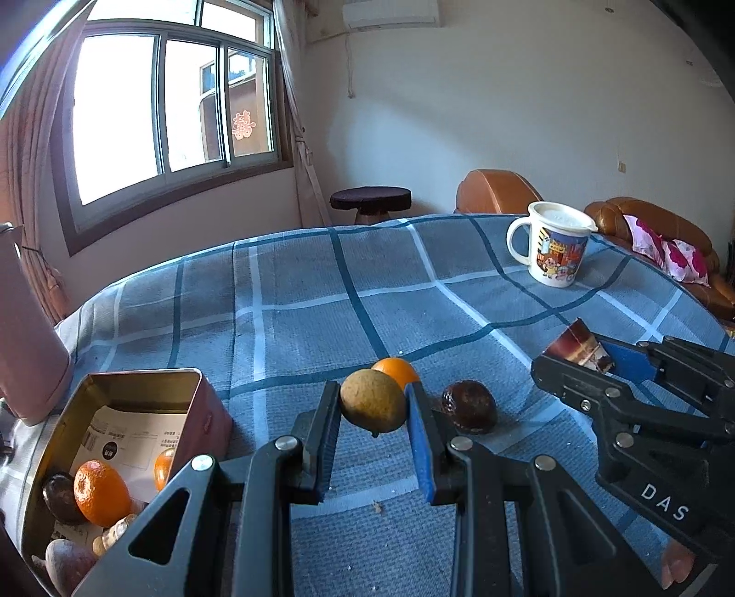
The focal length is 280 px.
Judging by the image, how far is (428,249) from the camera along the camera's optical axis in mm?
354

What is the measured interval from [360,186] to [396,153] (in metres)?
0.449

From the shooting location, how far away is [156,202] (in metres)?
0.919

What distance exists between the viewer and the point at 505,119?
1.718 metres

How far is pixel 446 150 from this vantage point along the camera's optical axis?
2021mm

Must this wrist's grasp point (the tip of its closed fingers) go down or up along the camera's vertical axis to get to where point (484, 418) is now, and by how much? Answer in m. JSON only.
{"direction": "down", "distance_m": 0.027}

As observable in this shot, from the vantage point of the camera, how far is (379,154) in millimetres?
2169

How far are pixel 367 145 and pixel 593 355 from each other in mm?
2540

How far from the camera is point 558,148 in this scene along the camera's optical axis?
1707 millimetres

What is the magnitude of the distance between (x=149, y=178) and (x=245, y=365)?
1320mm

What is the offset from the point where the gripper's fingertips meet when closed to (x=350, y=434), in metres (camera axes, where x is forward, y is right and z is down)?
(0.041, -0.013, 0.042)

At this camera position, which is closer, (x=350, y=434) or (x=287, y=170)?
(x=350, y=434)

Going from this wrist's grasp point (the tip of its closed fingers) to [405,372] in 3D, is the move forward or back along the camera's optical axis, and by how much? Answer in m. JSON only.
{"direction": "forward", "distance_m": 0.050}

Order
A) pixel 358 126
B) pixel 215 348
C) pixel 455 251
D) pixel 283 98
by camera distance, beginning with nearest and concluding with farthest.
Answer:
1. pixel 215 348
2. pixel 455 251
3. pixel 283 98
4. pixel 358 126

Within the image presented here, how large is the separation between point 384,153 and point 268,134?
100.1 centimetres

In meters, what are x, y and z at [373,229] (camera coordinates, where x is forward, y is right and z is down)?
(0.361, 0.004, -0.115)

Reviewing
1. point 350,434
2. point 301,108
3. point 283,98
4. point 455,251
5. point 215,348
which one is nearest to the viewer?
point 350,434

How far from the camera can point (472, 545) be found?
0.137 ft

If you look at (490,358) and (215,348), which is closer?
(490,358)

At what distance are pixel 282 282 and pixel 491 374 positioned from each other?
0.238 m

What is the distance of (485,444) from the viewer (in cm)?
15.6

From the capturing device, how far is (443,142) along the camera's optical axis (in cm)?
198.7

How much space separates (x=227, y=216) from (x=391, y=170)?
57.85 inches

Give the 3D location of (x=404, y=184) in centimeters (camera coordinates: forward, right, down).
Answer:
(227.8, 30.5, -115.6)

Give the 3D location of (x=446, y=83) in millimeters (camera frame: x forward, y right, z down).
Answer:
(1665, 629, -1917)

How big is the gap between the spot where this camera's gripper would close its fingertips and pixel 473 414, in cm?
7.0
